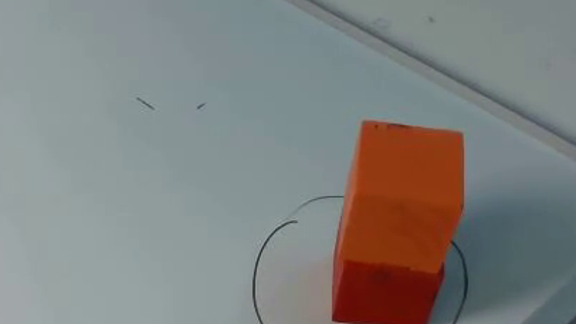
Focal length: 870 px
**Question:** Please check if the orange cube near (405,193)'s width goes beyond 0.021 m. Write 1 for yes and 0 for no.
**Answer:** 1

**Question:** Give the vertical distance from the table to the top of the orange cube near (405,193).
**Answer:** about 0.107 m

